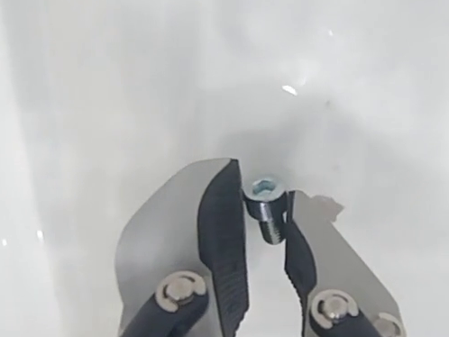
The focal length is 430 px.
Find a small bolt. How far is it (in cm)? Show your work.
Location: (265, 211)
Endpoints: (265, 177), (269, 243)
Size in the image = √((269 − 265)² + (243 − 177)²) = 66 px
Physical size ≈ 2.0 cm
Distance = focal length × physical size ÷ size in the image = 430 × 2.0 ÷ 66 = 13.0 cm
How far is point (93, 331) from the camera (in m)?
0.146
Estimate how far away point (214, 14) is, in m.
0.105
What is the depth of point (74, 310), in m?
0.141
